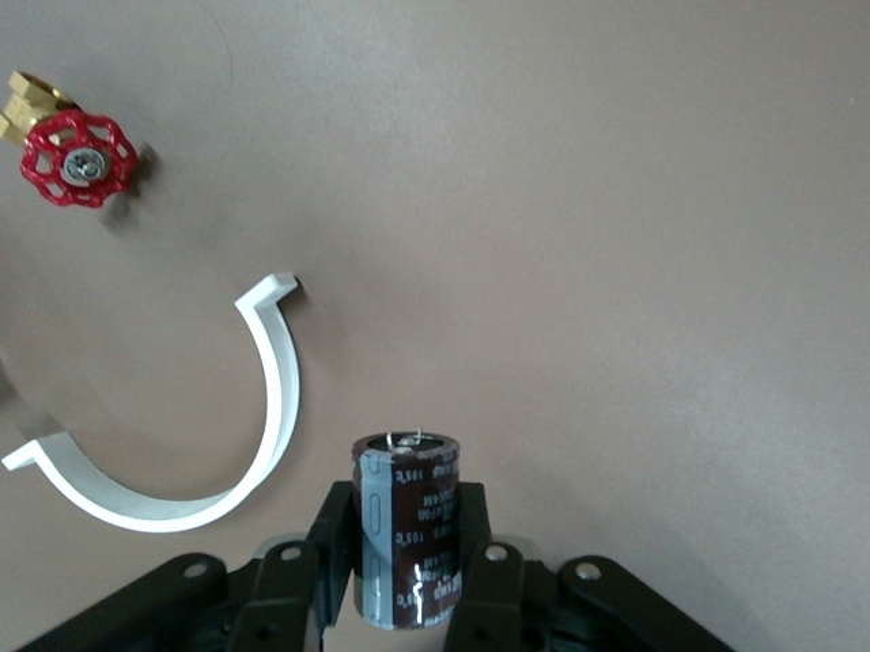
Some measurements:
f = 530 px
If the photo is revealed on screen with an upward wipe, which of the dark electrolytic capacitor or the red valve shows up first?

The dark electrolytic capacitor.

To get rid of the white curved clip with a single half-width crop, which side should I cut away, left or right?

Left.

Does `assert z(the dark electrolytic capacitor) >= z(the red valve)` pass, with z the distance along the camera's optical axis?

No.

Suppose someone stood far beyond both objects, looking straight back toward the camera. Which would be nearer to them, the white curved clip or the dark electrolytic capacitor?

The white curved clip.

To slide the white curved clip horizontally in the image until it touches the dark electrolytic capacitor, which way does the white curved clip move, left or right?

Right.

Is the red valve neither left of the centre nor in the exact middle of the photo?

No.

